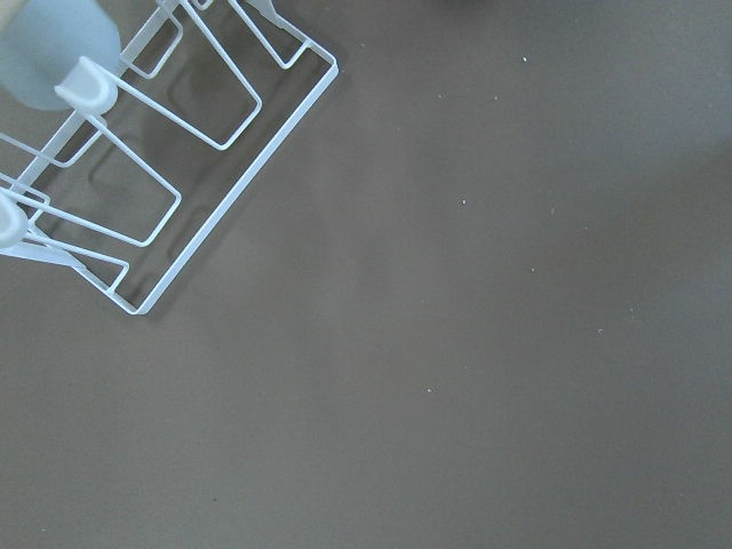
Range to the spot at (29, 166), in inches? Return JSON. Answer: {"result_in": 15.1}
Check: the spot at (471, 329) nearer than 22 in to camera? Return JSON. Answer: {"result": true}
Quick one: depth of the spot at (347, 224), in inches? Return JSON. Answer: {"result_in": 14.5}
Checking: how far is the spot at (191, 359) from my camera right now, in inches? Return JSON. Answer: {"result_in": 14.4}
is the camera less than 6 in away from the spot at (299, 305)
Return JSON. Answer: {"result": false}
